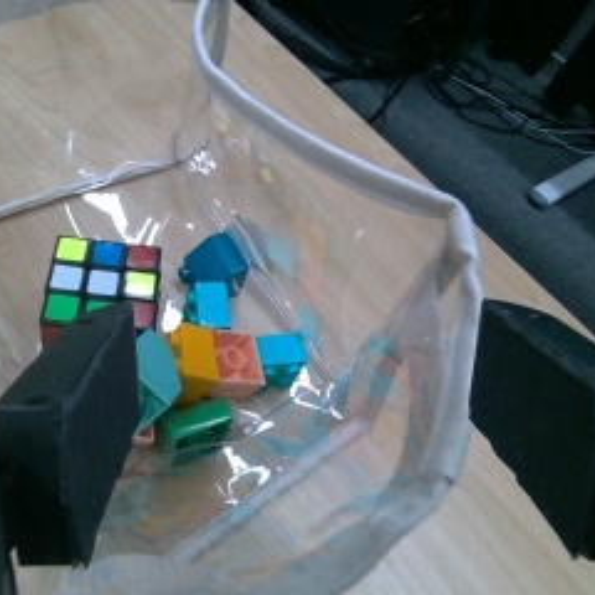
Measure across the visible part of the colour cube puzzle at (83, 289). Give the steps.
True span ≈ 5.5 cm
Endpoints: (45, 287), (156, 295)
Apparent span = √((156 - 45)² + (295 - 287)²) = 111 px
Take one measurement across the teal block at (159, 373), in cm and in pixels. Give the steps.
True span ≈ 3.7 cm
Endpoints: (158, 335), (161, 412)
Apparent span = √((161 - 158)² + (412 - 335)²) = 77 px
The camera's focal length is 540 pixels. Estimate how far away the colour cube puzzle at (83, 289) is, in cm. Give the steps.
Distance from the camera = focal length · true span / apparent span = 540 · 5.5 / 111 = 26.8 cm
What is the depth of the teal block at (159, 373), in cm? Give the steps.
Distance from the camera = focal length · true span / apparent span = 540 · 3.7 / 77 = 25.9 cm
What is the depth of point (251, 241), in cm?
39.2
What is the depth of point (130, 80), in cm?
45.6
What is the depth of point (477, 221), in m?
1.503
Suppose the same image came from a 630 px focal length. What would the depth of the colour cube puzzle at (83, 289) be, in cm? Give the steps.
Distance from the camera = focal length · true span / apparent span = 630 · 5.5 / 111 = 31.2 cm
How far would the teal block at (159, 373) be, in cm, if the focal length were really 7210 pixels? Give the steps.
Distance from the camera = focal length · true span / apparent span = 7210 · 3.7 / 77 = 346.5 cm
